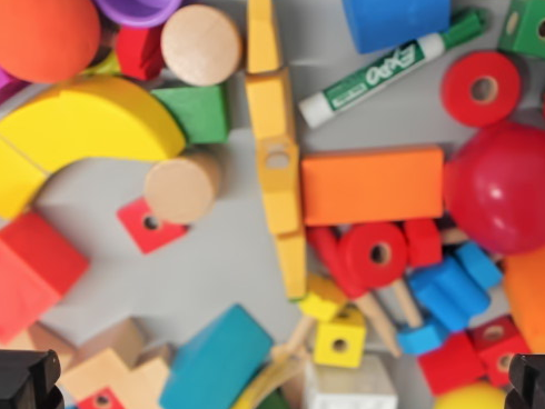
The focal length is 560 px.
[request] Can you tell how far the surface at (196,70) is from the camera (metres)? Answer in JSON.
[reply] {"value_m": 0.322}
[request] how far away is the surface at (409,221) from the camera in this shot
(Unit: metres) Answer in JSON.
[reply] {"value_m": 0.374}
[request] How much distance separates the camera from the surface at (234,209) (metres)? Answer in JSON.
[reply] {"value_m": 0.394}
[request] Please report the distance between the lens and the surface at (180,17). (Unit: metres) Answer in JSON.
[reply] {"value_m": 0.313}
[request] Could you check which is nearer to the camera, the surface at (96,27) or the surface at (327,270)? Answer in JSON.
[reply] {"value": "surface at (96,27)"}
